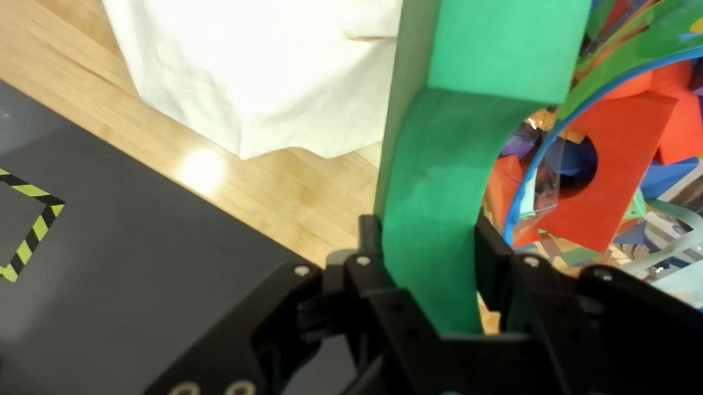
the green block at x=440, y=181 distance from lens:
15 centimetres
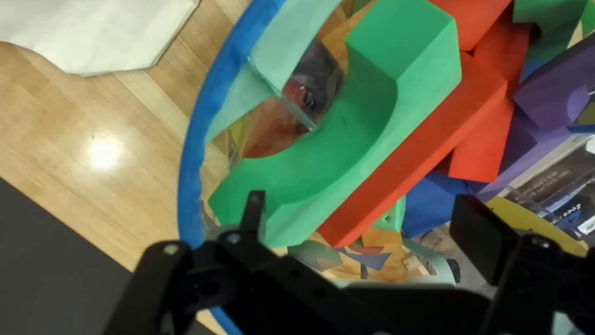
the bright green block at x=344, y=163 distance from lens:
20 centimetres
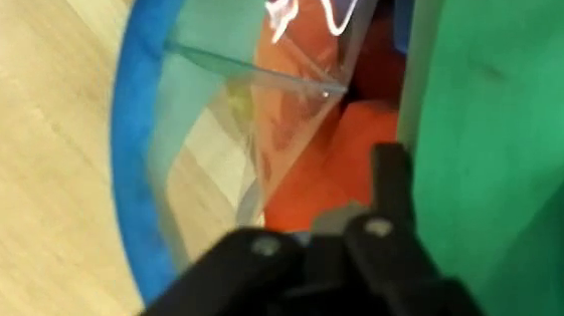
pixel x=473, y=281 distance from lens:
15 centimetres
